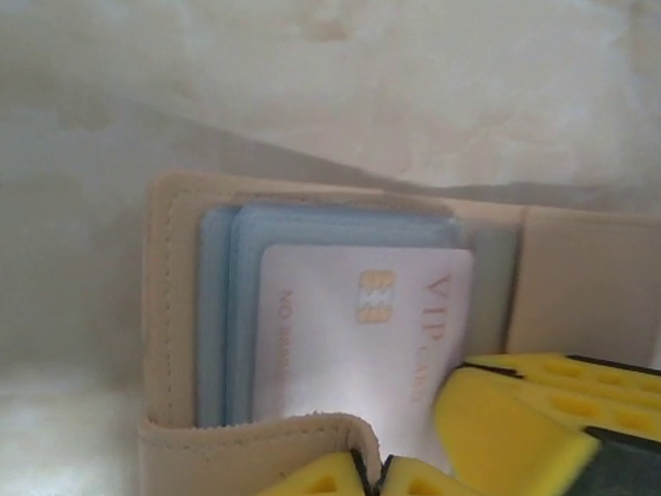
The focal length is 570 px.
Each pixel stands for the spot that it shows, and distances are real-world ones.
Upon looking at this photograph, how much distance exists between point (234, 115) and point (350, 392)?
6.5cm

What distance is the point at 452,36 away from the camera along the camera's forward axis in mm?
145

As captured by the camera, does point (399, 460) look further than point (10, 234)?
No

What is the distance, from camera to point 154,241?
0.388ft

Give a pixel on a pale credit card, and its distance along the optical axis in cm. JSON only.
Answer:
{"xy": [350, 351], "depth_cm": 11.9}

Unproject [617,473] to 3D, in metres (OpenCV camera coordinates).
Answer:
(0.053, 0.042, 0.098)

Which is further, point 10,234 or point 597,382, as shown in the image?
point 597,382

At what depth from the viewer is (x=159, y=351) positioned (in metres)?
0.119

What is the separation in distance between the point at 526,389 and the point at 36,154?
112 millimetres

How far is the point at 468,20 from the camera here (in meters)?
0.147

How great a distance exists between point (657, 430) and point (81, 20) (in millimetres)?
140

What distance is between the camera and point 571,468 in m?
0.101

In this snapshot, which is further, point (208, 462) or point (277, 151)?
point (277, 151)

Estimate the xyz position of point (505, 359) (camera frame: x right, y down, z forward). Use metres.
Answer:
(0.045, 0.029, 0.142)

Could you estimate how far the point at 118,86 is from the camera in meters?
0.118

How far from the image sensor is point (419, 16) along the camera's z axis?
0.464ft

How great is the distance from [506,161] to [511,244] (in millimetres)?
23

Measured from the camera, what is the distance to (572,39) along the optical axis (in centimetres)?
16.0
